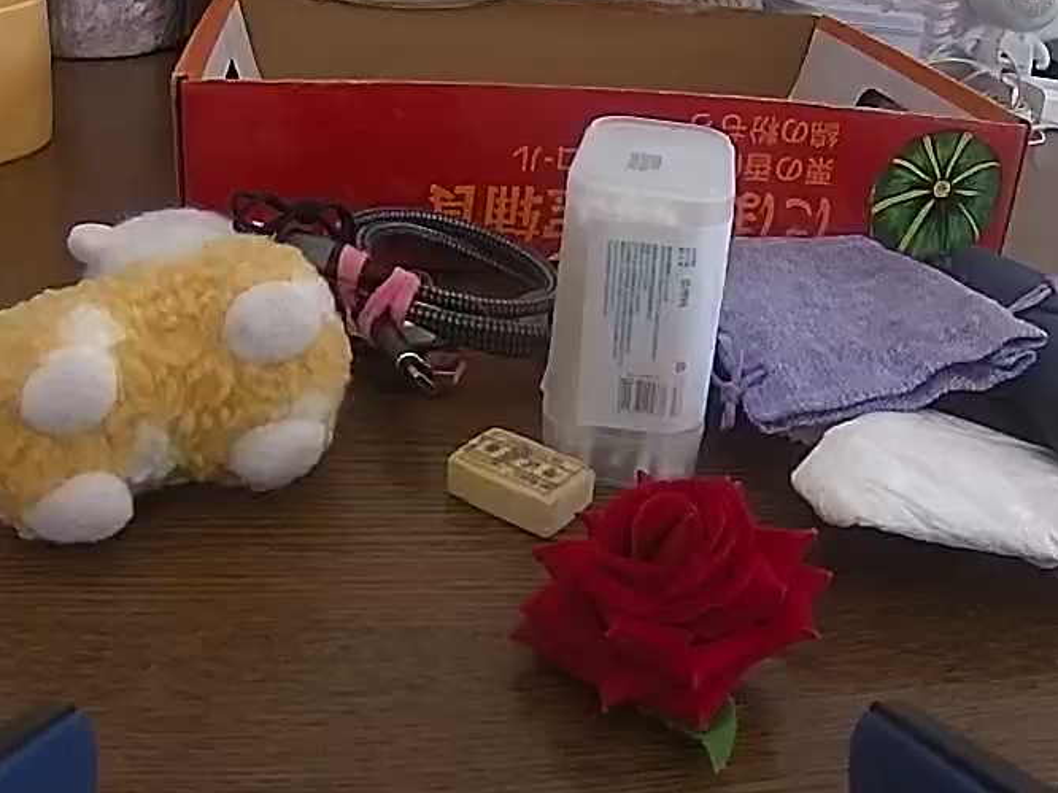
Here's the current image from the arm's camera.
[request] To slide the yellow plush toy horizontally in the image until it touches the small yellow block at x=502, y=472, which way does the yellow plush toy move, left or right?
[reply] right
[request] Scanning the image column by column from right to left, which do you reach first, the yellow plush toy or the small yellow block at x=502, y=472?
[reply] the small yellow block
